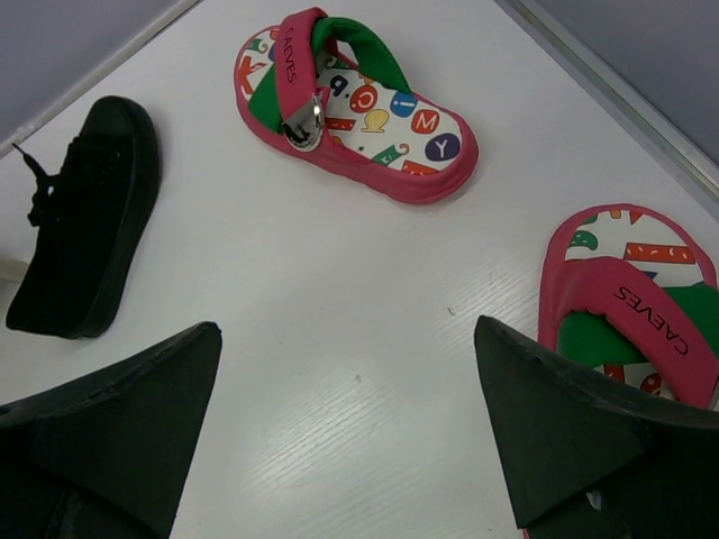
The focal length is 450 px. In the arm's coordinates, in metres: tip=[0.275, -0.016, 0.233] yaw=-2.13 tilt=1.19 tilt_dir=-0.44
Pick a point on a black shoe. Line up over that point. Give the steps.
Black shoe: at (91, 212)
Going straight down, the gripper lands at: (433, 374)
Gap right in the image ≈ -0.302 m
Gap up in the image ≈ 0.152 m
Image right, in the arm's axes = (cos(yaw), sin(yaw)) = (cos(-2.13), sin(-2.13)) = (-0.531, -0.848)
Image up, in the arm's axes = (-sin(yaw), cos(yaw)) = (0.848, -0.531)
Move = gap right × image right + gap up × image up = -0.302 × (-0.531, -0.848) + 0.152 × (0.848, -0.531) = (0.289, 0.175) m
Goal = tip + move = (0.275, -0.016) + (0.289, 0.175) = (0.564, 0.159) m
Length of the move = √(0.289² + 0.175²) = 0.338 m
Lined up before moving (within 0.02 m)? 0.338 ≥ 0.02, so no
